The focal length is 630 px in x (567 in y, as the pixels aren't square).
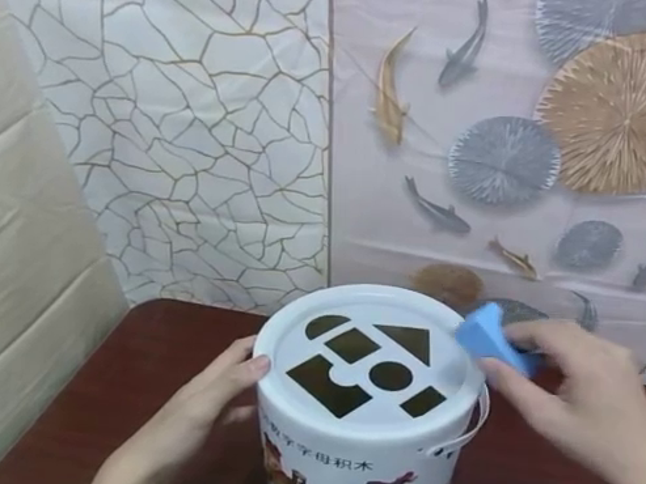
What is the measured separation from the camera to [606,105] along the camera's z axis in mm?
506

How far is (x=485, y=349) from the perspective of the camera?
1.381 feet

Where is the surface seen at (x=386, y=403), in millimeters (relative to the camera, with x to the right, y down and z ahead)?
(46, 131, 451)

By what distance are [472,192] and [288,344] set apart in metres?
0.242

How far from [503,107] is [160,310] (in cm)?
53.5

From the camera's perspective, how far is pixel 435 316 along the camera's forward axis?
0.528 meters

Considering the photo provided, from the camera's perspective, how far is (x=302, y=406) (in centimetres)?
44.9

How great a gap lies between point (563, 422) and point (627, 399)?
43 mm

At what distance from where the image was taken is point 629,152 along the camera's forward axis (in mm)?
528

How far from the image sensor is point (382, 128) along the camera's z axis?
587 mm

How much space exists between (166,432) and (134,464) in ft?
0.103

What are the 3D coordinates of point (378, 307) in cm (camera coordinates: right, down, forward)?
(4.7, 6.2, 53.9)

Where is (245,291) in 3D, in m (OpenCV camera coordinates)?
(-0.095, 0.069, 0.812)

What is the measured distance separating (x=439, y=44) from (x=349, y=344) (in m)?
0.273

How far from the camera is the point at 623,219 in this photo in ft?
1.882

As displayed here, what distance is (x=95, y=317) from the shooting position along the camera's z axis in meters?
0.805

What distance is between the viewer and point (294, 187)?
67.6 cm
